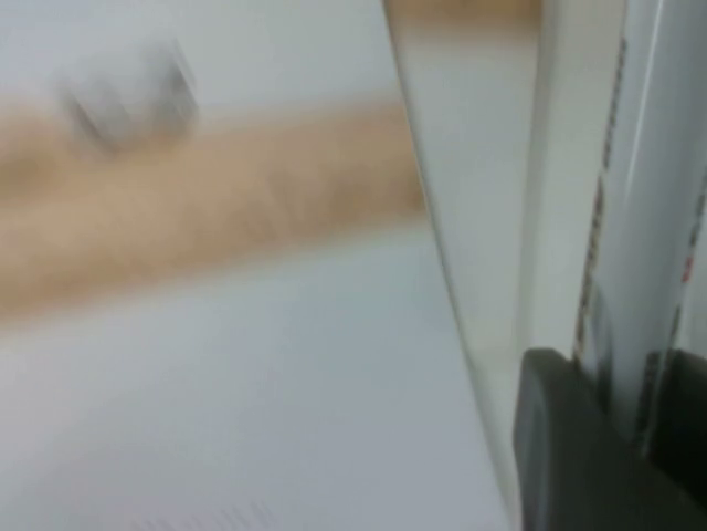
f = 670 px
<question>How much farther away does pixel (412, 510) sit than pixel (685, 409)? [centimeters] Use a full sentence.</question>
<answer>Behind pixel (685, 409), at a greater camera distance, sits pixel (412, 510), by 14.3 centimeters.</answer>
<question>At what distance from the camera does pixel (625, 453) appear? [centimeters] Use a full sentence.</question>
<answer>From the lens, pixel (625, 453) is about 7.8 centimeters away.</answer>
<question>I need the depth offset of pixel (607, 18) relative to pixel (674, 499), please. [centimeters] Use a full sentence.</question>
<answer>Along the optical axis, pixel (607, 18) lies beyond pixel (674, 499) by 18.2 centimeters.</answer>
